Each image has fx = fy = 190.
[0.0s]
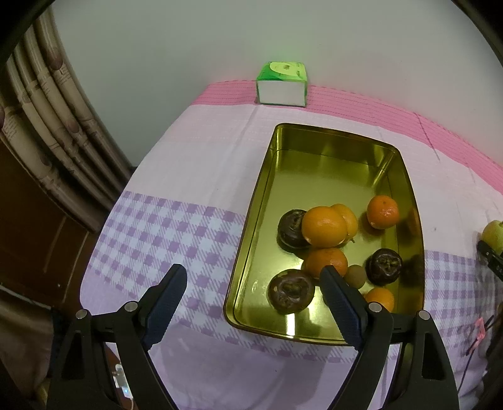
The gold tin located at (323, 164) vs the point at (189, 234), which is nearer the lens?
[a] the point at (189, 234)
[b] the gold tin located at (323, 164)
[a] the point at (189, 234)
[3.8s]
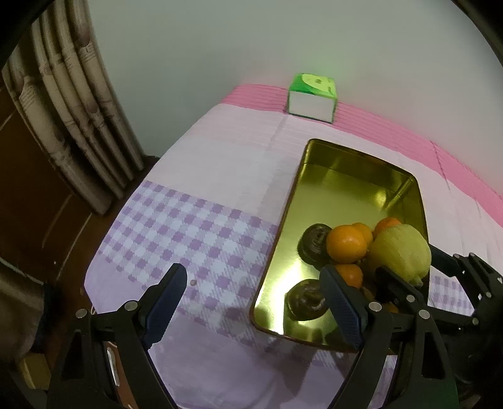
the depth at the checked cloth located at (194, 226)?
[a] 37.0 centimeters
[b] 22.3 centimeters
[b] 22.3 centimeters
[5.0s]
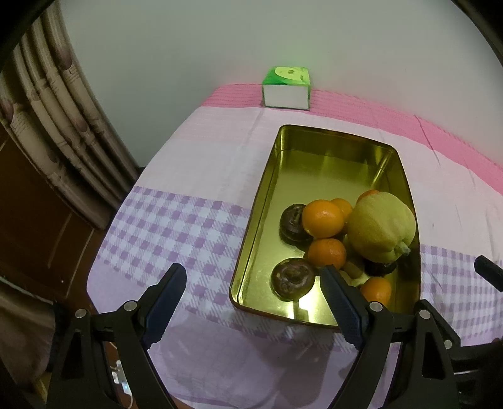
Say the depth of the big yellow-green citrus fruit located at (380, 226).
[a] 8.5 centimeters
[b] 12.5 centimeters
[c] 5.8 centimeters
[b] 12.5 centimeters
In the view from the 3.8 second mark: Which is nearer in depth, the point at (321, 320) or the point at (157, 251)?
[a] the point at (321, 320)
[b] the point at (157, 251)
[a] the point at (321, 320)
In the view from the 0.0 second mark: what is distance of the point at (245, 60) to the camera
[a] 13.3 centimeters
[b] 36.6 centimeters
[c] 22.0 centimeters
[b] 36.6 centimeters
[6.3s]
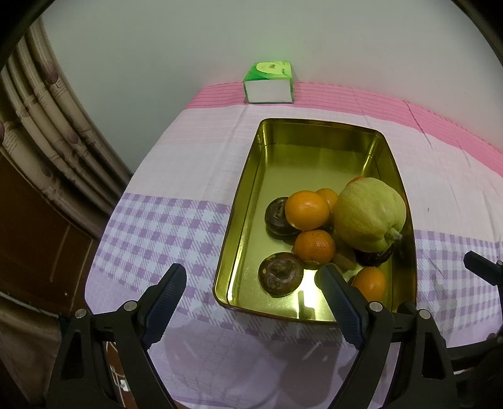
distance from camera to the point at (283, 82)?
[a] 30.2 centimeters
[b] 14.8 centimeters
[a] 30.2 centimeters
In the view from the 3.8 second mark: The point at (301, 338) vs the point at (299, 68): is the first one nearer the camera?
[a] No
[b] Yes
[b] Yes
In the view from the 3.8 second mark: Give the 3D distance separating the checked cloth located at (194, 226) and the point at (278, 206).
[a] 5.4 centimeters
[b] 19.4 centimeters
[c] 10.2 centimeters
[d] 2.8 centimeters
[c] 10.2 centimeters
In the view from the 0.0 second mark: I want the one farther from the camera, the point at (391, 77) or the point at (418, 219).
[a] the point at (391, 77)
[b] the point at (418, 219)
[a] the point at (391, 77)
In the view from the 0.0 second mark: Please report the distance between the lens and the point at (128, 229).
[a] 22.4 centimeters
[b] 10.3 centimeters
[a] 22.4 centimeters
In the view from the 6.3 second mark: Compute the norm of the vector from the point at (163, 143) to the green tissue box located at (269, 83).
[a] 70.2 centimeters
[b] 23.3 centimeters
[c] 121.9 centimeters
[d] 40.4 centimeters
[b] 23.3 centimeters
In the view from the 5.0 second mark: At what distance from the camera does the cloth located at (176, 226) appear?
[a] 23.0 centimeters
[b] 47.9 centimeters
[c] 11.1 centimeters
[a] 23.0 centimeters
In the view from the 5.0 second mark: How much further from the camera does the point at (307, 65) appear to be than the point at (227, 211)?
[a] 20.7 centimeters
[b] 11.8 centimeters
[b] 11.8 centimeters
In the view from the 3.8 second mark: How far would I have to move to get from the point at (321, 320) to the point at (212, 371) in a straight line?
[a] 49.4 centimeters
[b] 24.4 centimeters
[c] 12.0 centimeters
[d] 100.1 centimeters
[c] 12.0 centimeters
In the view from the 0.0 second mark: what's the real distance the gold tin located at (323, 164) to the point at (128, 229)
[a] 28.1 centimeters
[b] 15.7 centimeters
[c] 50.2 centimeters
[a] 28.1 centimeters
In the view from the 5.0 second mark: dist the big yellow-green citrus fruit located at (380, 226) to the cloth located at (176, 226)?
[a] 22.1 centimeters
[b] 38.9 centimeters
[a] 22.1 centimeters
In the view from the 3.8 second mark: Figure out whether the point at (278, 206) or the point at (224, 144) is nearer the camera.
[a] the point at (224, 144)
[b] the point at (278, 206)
[b] the point at (278, 206)
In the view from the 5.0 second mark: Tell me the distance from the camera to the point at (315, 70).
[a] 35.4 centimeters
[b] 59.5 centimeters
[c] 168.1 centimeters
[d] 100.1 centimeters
[a] 35.4 centimeters
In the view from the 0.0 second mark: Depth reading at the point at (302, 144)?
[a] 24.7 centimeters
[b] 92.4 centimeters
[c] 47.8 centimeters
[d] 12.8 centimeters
[a] 24.7 centimeters
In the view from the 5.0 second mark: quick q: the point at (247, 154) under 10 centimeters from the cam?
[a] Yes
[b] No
[b] No
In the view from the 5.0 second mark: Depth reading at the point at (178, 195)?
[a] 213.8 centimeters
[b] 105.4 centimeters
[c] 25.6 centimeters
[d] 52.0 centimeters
[c] 25.6 centimeters
